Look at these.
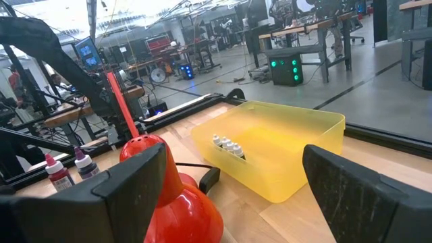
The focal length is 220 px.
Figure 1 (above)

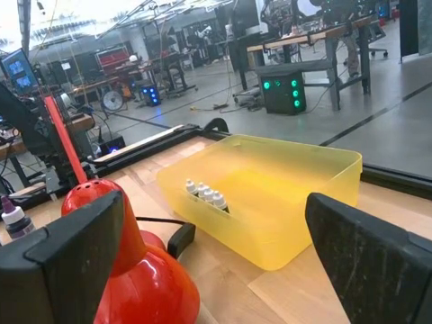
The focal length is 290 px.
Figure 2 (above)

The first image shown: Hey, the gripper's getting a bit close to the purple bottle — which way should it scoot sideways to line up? left
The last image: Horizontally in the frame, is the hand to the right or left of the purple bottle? right
